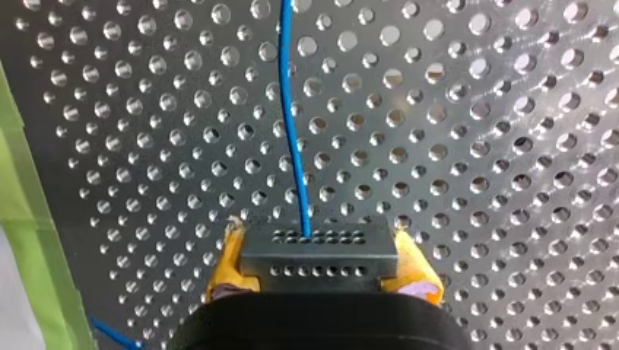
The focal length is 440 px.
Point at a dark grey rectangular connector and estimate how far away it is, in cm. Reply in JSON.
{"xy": [340, 260], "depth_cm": 11.3}
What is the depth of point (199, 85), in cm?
23.2
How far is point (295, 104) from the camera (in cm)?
22.9
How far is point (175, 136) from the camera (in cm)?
24.7
